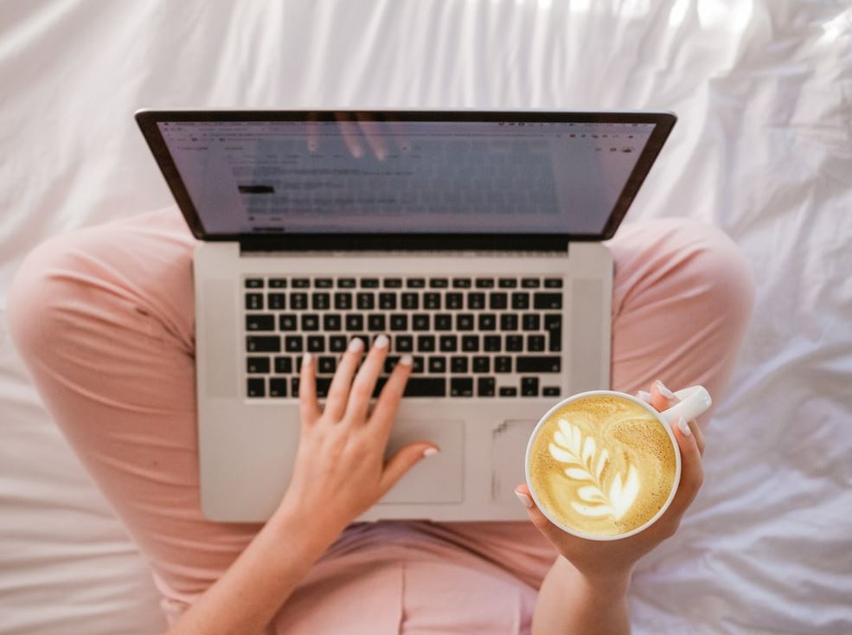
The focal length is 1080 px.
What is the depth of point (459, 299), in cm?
87.3
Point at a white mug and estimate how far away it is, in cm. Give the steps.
Location: (665, 417)
Endpoints: (535, 505), (708, 394)
Size in pixels = sqrt((708 - 535)^2 + (505 - 394)^2) = 206 px
Real size: about 13.0 cm
Distance from the camera = focal length * real size / size in pixels = 1080 * 13.0 / 206 = 68.2 cm
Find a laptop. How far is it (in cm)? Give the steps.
Location: (400, 274)
Endpoints: (196, 322), (611, 235)
Size in pixels = sqrt((611 - 196)^2 + (322 - 235)^2) = 424 px
Real size: about 34.2 cm
Distance from the camera = focal length * real size / size in pixels = 1080 * 34.2 / 424 = 87.1 cm
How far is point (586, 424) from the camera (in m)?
0.691
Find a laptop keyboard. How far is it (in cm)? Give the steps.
Location: (414, 324)
Endpoints: (246, 327), (560, 337)
Size in pixels = sqrt((560 - 246)^2 + (337 - 327)^2) = 314 px
Real size: about 25.4 cm
Distance from the camera = focal length * real size / size in pixels = 1080 * 25.4 / 314 = 87.4 cm
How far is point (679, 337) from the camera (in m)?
0.886
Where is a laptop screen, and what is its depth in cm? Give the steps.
Location: (403, 172)
Endpoints: (165, 172), (645, 172)
Size in pixels = 645 - 165 = 480 px
Real size: about 36.2 cm
Distance from the camera = focal length * real size / size in pixels = 1080 * 36.2 / 480 = 81.5 cm
